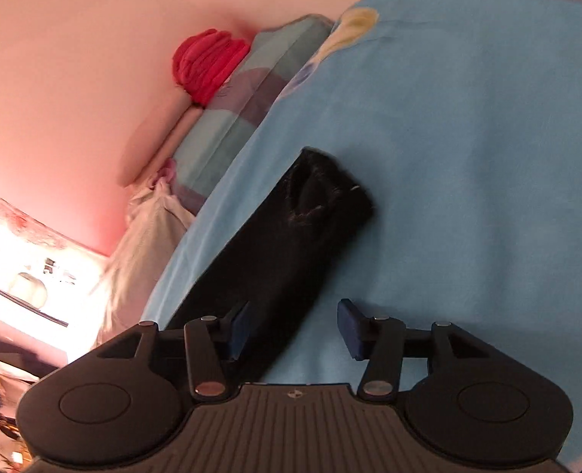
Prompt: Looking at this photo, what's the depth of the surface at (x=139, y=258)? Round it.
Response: about 0.79 m

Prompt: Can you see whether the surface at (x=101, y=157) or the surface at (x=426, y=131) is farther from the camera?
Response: the surface at (x=101, y=157)

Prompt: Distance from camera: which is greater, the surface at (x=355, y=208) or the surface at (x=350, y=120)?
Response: the surface at (x=350, y=120)

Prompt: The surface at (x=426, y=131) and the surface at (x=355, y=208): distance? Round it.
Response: about 0.06 m

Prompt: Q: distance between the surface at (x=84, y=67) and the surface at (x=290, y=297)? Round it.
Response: about 1.51 m

